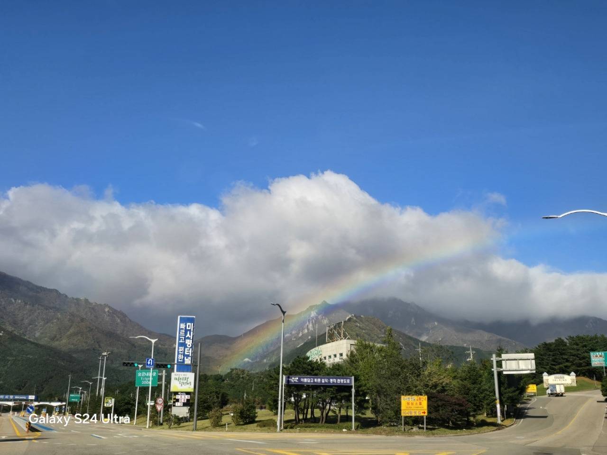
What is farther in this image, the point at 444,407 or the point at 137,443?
the point at 444,407

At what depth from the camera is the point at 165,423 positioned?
77.6 m

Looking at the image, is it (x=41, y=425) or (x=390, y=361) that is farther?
(x=41, y=425)

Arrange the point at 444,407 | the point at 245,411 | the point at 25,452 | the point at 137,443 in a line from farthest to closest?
the point at 245,411, the point at 444,407, the point at 137,443, the point at 25,452

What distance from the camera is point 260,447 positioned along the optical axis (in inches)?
1172

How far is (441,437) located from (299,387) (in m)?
21.9

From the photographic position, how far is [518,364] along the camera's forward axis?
63562 millimetres

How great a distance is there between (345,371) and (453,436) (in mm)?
23171

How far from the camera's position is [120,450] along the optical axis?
2711 cm

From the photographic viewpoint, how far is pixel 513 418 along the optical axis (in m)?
72.4

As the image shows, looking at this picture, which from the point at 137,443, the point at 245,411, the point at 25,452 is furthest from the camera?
the point at 245,411

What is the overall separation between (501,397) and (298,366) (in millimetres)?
28777

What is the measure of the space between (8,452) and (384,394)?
125 feet

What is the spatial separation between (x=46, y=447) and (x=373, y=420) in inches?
1877

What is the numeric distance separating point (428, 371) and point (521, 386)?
18.1 metres

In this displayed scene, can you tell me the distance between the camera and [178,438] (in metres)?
39.2

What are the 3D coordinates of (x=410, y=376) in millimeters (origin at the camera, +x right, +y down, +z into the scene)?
(11690, 16180, 55000)

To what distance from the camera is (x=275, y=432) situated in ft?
161

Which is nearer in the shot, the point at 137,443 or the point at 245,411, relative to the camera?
the point at 137,443

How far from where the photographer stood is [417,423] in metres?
54.6

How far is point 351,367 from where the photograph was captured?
250 ft

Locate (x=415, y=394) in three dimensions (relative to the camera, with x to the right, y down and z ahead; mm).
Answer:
(12227, 18224, 55094)

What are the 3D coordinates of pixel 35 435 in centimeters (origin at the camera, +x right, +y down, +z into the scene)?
(-2342, 1820, 4422)
